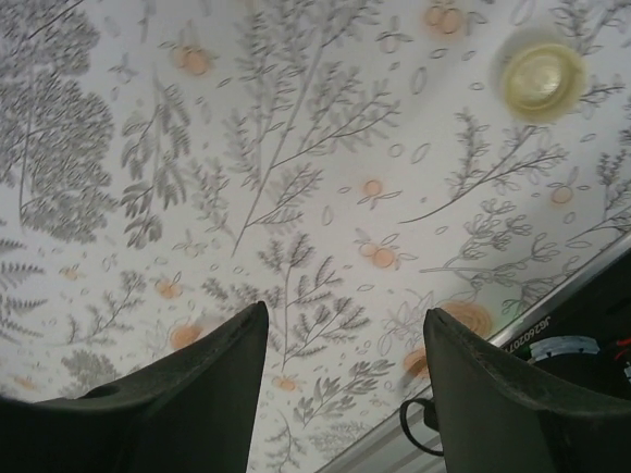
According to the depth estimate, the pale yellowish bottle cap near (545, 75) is 17 cm from the camera.
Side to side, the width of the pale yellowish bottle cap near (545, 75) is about 3 cm.
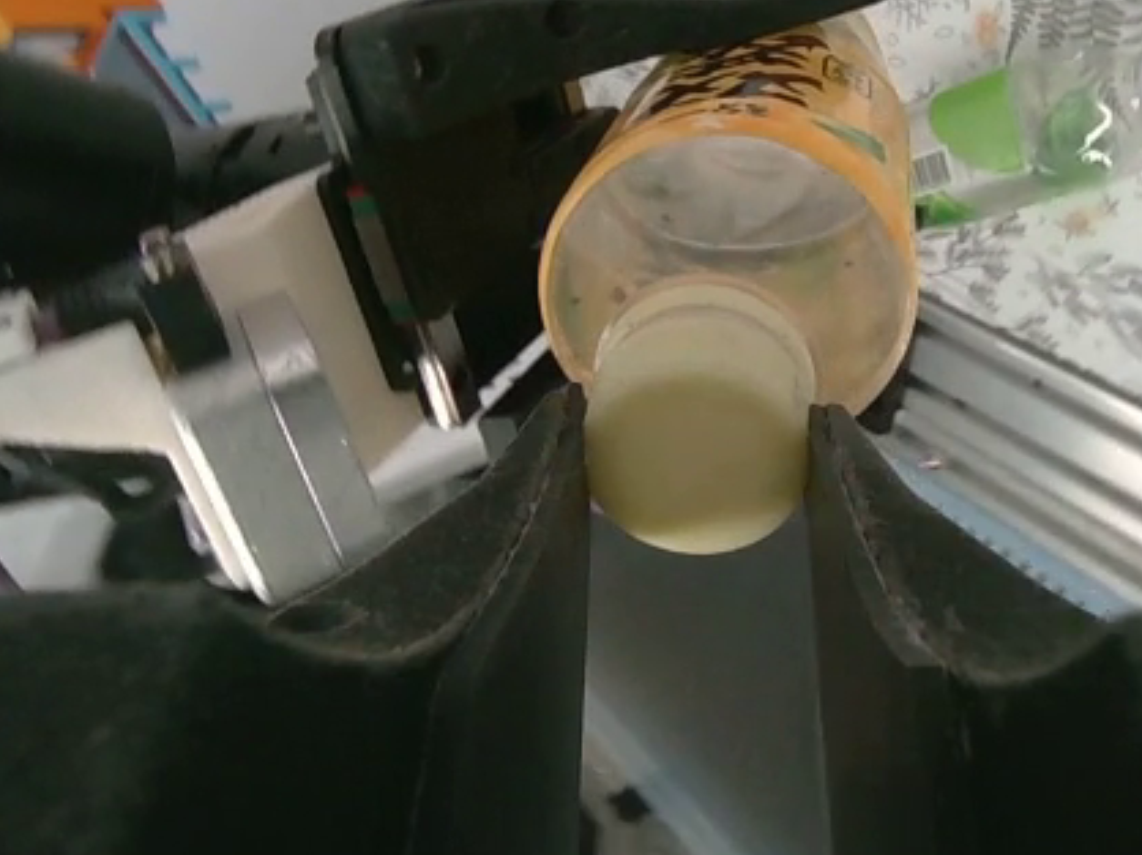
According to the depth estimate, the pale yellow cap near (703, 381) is 13 cm from the camera.
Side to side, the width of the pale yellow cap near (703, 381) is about 3 cm.
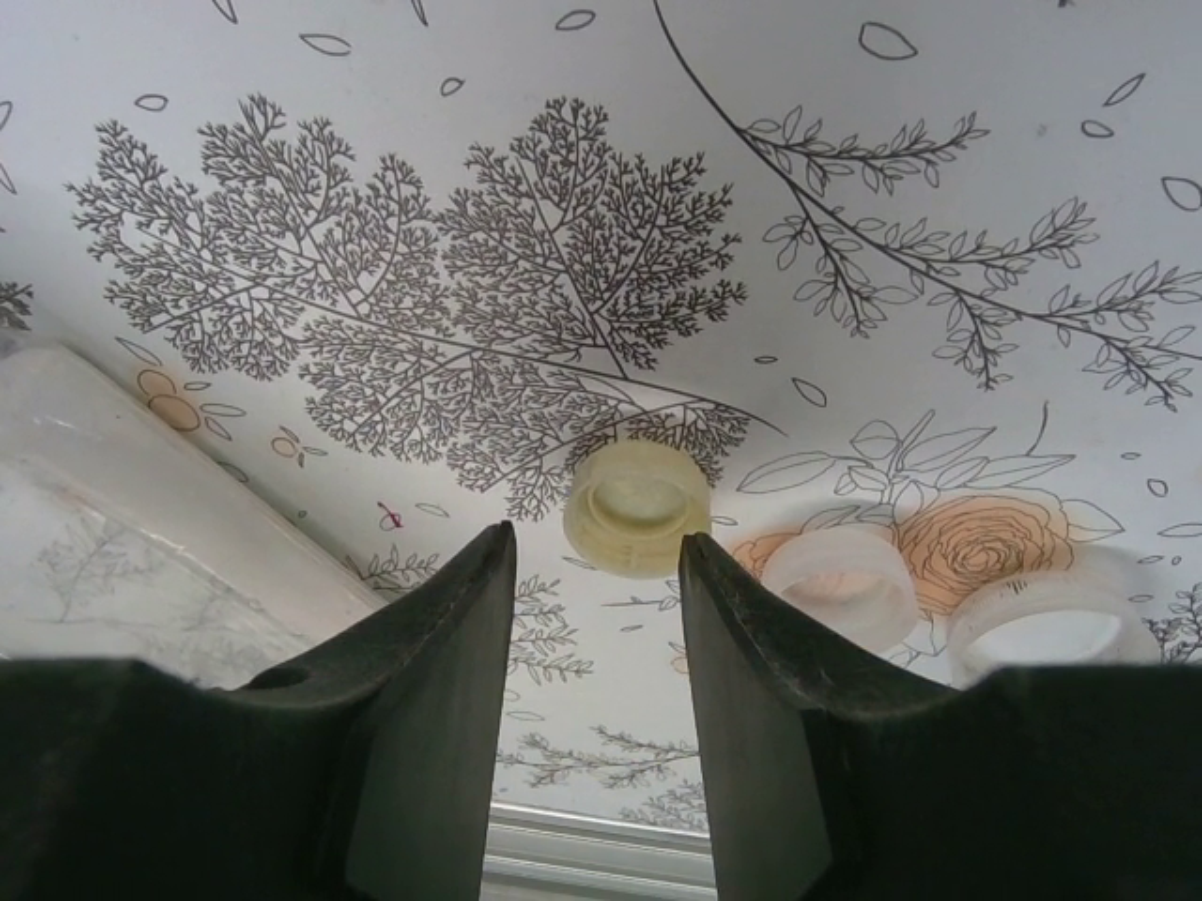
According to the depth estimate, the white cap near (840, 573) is 16 cm from the camera.
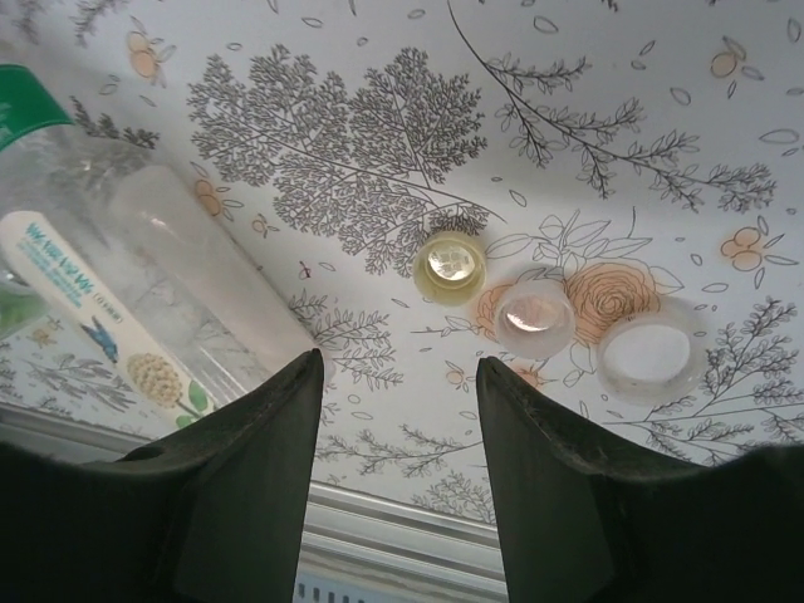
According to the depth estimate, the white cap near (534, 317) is 20 cm from the camera.
